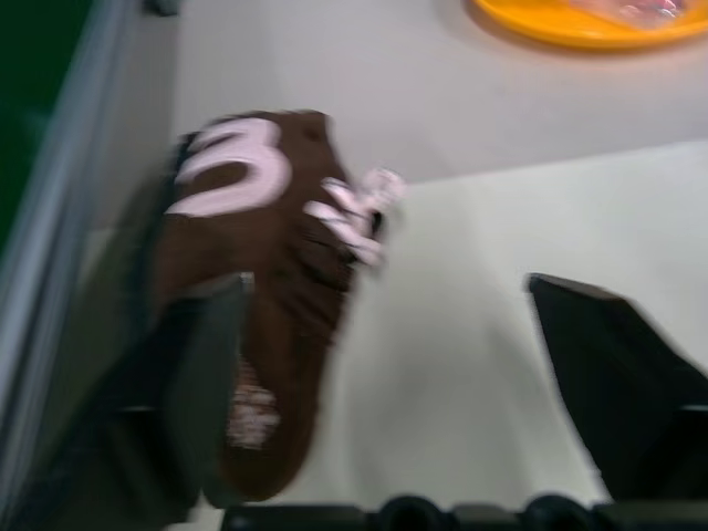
**Who's farther from the camera here, point (303,137) or the dark brown boot seen at (260,300)?**
point (303,137)

**Between point (543,283) and point (228,219), which is at greater depth?**
point (228,219)

**Is the camera closer to point (430,23) than to point (597,352)? (Y/N)**
N

**How much distance lies between point (597,352) and the dark brown boot seen at (260,300), point to point? Round it.**
3 inches

**Checking: how far is point (228,219) from point (543,283)? Round it.**
4 inches

**Estimate the true distance between point (343,308) and point (303,137). Round it.**
3 inches

**Find the depth of point (284,204). Round it.**
6 inches

**Depth estimate for point (343,308), please. Round it.**
6 inches

